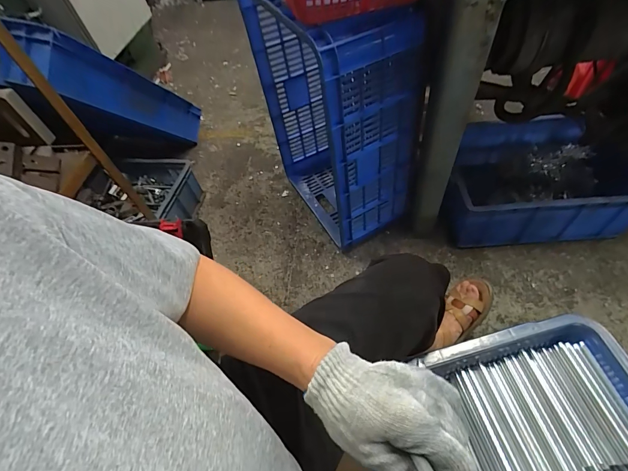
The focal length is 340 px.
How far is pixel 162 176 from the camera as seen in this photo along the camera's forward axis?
48.88 inches

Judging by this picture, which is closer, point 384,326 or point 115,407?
point 115,407

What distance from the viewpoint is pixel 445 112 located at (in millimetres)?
706

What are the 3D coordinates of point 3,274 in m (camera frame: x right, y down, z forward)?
(-0.153, 0.020, 0.175)

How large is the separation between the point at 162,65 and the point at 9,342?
2.043 metres

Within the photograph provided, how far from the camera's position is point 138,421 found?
7.38 inches

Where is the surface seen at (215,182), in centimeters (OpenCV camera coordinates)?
(-38.0, -20.3, 133.7)

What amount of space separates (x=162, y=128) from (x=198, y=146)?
23.8 cm

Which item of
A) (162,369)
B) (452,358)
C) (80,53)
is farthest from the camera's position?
(80,53)

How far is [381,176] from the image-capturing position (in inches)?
34.46

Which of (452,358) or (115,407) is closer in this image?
(115,407)

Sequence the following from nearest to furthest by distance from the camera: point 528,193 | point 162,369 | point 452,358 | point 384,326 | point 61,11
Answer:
point 162,369
point 384,326
point 452,358
point 528,193
point 61,11

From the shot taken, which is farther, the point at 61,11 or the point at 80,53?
the point at 61,11

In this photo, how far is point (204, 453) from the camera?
0.674 feet

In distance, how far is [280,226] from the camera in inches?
45.21

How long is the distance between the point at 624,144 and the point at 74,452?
4.400ft

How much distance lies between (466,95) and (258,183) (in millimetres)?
827

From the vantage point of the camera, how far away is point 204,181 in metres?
1.324

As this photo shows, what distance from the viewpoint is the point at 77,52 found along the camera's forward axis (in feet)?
2.888

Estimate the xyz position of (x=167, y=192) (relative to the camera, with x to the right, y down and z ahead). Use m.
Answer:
(-0.510, -0.147, 1.216)

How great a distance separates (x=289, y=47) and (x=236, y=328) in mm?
843

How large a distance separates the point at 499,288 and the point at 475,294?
22.5 cm

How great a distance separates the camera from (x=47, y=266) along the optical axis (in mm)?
192
